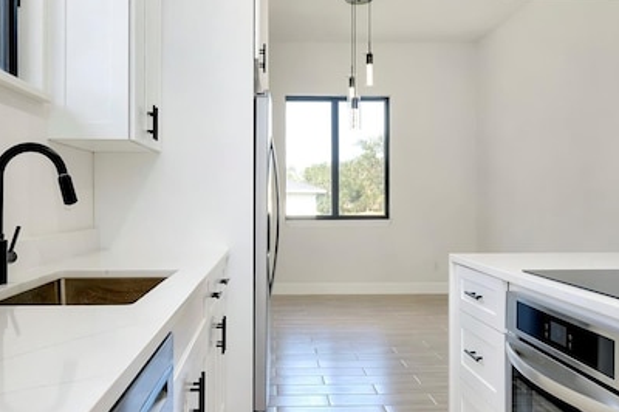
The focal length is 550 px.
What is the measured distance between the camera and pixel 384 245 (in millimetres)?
6596

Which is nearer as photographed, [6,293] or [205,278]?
[6,293]

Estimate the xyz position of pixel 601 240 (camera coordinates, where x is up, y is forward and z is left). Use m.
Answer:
(-0.27, 4.24, -2.20)

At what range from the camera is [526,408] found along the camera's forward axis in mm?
1625

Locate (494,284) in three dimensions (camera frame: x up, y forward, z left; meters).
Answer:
(-0.27, 1.87, -0.62)

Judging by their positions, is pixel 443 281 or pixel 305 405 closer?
pixel 305 405

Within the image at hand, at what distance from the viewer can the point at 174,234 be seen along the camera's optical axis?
2.56 metres

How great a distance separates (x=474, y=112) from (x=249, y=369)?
511 cm

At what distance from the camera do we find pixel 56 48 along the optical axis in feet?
6.70

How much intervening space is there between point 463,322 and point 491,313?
0.99 ft

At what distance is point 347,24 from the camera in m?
5.93

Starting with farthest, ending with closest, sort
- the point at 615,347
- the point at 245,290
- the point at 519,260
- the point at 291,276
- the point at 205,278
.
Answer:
1. the point at 291,276
2. the point at 245,290
3. the point at 519,260
4. the point at 205,278
5. the point at 615,347

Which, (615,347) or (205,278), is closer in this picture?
(615,347)

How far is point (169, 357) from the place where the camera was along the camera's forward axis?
108 centimetres

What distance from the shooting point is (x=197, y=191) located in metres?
2.59

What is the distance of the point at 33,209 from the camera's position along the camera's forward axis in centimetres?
190

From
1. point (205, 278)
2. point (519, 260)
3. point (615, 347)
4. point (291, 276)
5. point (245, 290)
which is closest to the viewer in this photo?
point (615, 347)

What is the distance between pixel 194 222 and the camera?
2579 millimetres

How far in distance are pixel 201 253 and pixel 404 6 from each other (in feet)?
13.1

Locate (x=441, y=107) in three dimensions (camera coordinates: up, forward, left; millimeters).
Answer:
(1177, 6700, -1583)

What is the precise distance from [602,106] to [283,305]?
11.3 ft

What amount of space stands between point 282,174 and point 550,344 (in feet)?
17.0

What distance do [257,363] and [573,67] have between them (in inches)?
145
